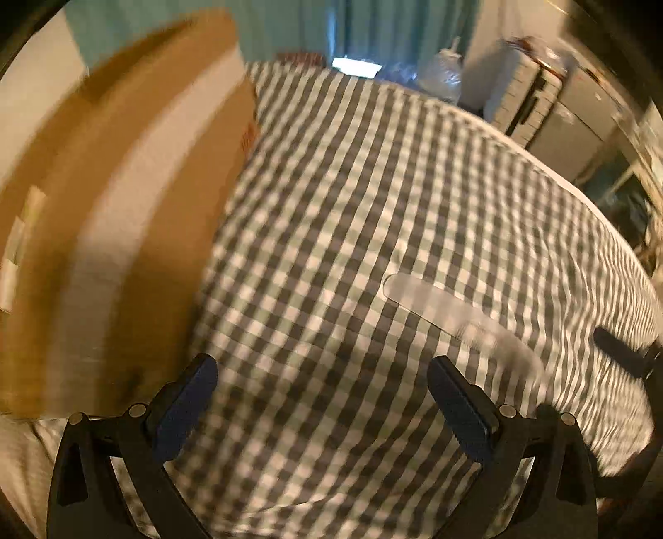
camera-to-point at x=403, y=352 distance: 16.0 cm.
the point at x=348, y=140 camera depth: 21.3 cm.
the point at x=382, y=360 z-depth: 15.9 cm.
the point at x=182, y=332 range from camera: 15.4 cm.
the point at x=359, y=382 camera distance: 15.4 cm.
measured depth of the point at x=307, y=319: 16.9 cm.
distance camera to the point at x=228, y=362: 15.8 cm.
estimated 3D distance, the point at x=348, y=140 to the point at x=359, y=382: 20.7 cm.
